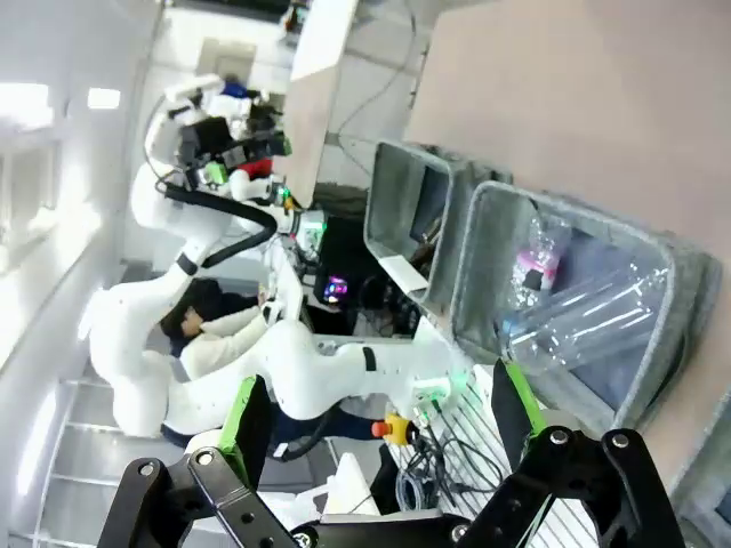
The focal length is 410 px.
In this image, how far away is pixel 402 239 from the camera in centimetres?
83.9

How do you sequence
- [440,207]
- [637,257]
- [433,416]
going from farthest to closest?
[433,416] > [440,207] > [637,257]

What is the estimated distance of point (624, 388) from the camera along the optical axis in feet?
1.234

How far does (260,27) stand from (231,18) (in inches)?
16.18

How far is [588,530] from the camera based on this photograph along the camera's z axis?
0.507 metres

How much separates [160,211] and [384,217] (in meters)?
0.438

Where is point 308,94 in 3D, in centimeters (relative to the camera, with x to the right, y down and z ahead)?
(-27.5, -90.4, 185.2)

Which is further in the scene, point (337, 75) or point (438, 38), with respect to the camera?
point (337, 75)

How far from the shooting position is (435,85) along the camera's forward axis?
809 millimetres

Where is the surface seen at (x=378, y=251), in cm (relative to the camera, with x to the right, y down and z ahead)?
(2.4, -5.9, 80.8)

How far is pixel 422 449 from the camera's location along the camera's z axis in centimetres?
93.4

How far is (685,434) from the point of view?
0.984 ft

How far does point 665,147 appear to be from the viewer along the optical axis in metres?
0.347

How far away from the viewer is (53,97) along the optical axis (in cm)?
209.3

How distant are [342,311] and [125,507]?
8.764 feet

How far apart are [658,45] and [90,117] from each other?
3922 millimetres

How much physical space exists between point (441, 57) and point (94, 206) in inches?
153.09

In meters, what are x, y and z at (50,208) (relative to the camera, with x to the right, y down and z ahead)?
(-2.302, -0.537, 2.382)

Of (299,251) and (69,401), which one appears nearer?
(299,251)

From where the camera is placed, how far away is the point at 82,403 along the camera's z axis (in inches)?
112.22

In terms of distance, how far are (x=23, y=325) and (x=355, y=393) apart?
2.539 meters

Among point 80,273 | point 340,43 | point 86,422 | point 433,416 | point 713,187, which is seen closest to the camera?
point 713,187

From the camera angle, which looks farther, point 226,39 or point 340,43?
point 226,39
